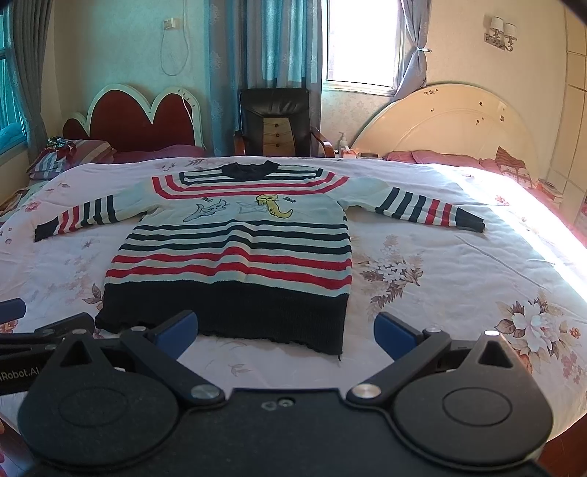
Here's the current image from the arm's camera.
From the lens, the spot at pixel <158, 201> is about 0.624 m away.
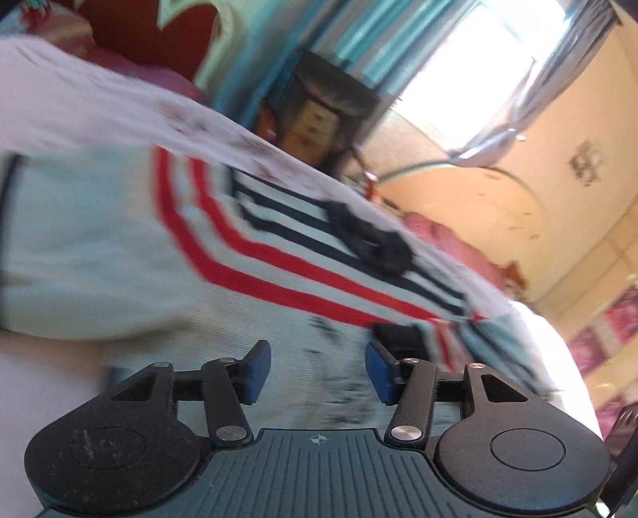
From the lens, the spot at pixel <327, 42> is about 1.112 m away.
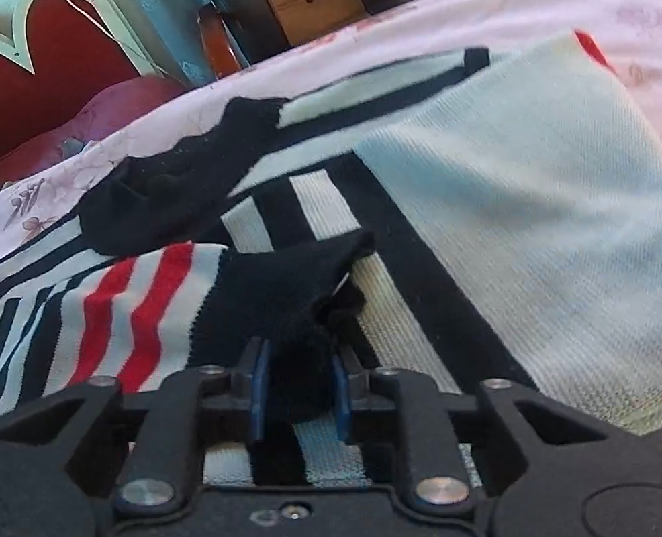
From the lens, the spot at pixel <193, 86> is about 1.555 m away.
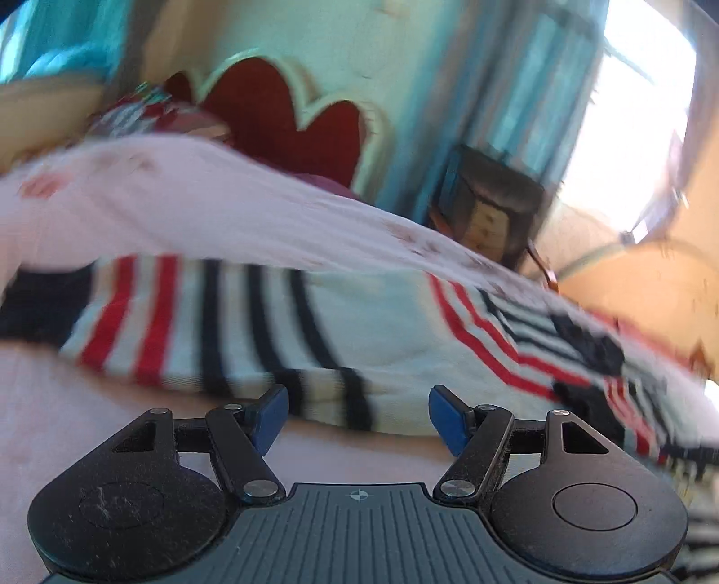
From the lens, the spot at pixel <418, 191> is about 1.545 m away.
